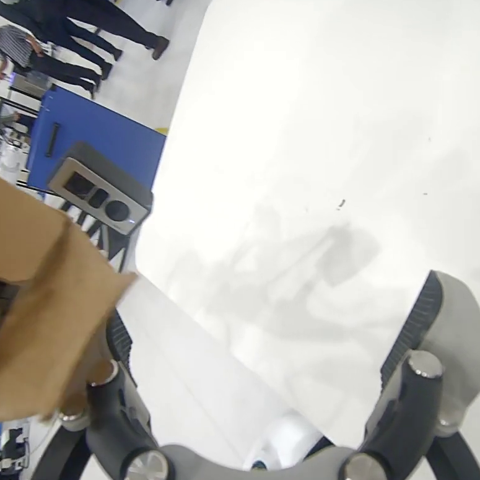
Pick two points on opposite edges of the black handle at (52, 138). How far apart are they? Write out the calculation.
Real size ≈ 14.4 cm
Edge pixels: (47, 157), (57, 122)
Apparent size = √((57 − 47)² + (157 − 122)²) = 36 px
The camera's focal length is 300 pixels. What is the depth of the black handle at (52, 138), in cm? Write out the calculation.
Depth = focal length × real size ÷ apparent size = 300 × 14.4 ÷ 36 = 120.0 cm
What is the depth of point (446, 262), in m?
0.221
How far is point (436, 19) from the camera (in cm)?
25.5
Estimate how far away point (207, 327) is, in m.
0.412
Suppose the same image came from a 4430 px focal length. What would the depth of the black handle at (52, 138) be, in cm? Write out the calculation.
Depth = focal length × real size ÷ apparent size = 4430 × 14.4 ÷ 36 = 1772.0 cm
